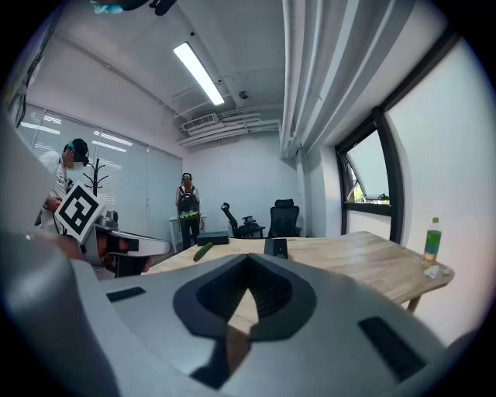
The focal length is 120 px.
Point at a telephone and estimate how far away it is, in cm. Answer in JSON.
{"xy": [277, 246], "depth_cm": 55.3}
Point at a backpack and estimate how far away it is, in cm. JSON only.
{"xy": [187, 205], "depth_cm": 169.4}
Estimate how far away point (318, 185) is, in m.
1.74
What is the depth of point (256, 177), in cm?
274.5
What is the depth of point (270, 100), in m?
2.17
